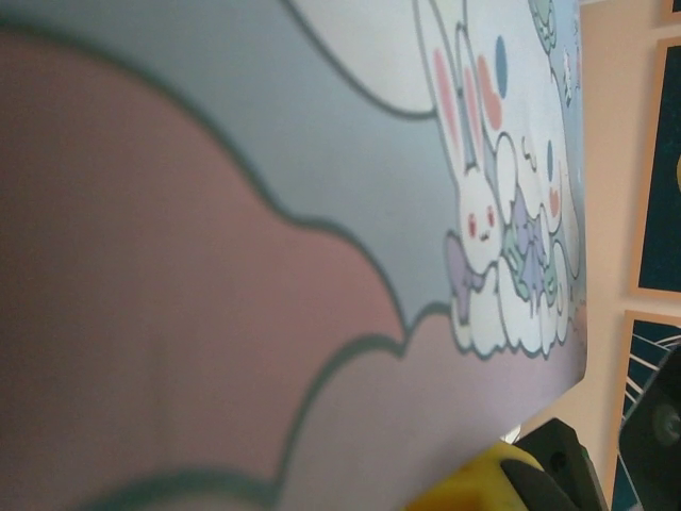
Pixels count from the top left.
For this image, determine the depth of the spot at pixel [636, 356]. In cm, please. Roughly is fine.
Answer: 54cm
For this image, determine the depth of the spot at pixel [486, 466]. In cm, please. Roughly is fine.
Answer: 6cm
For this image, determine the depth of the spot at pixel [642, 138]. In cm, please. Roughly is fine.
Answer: 54cm
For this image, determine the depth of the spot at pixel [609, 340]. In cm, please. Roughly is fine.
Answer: 55cm
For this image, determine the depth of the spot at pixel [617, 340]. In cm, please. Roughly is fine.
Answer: 55cm
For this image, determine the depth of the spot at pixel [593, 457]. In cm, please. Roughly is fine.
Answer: 56cm
